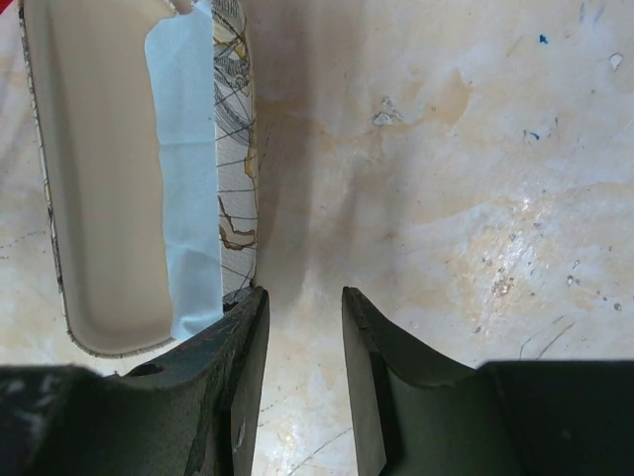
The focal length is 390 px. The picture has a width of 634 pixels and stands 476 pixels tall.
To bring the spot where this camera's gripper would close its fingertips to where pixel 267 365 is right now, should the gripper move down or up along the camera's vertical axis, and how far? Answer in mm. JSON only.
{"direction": "down", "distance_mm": 45}

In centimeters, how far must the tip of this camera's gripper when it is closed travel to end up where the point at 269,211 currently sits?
5.2

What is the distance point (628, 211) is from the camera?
0.484 feet

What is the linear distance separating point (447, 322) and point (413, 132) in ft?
0.280

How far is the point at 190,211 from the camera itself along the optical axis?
18.0 centimetres

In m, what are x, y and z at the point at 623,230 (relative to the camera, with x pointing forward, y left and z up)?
(0.149, -0.119, 0.004)

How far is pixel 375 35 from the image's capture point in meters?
0.155

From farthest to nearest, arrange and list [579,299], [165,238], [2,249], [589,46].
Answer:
[2,249] > [165,238] > [579,299] > [589,46]

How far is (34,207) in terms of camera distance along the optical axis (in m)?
0.219

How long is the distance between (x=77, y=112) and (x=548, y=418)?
0.592 feet

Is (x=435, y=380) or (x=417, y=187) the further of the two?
(x=417, y=187)

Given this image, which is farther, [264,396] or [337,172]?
[264,396]

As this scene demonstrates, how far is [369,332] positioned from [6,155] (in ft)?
0.762

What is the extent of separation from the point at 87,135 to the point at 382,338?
5.72 inches

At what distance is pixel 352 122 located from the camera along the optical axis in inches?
6.51

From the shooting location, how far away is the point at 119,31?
163mm

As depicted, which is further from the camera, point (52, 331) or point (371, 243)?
point (52, 331)

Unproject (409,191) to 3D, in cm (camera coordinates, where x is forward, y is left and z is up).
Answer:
(16.6, -4.0, 2.1)

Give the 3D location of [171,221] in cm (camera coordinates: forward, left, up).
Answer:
(19.0, 7.1, 1.0)

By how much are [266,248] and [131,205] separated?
6.8cm

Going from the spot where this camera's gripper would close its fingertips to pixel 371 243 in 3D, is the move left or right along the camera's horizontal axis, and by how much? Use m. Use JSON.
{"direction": "right", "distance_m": 0.029}

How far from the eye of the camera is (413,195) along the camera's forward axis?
166mm

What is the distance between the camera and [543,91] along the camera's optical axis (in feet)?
0.477

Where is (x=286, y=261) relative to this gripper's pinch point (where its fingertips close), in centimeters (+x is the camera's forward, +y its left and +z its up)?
(3.9, 1.1, 1.0)

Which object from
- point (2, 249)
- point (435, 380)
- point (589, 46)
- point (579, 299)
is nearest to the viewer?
point (435, 380)

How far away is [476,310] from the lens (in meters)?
0.171

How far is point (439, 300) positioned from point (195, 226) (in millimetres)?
116
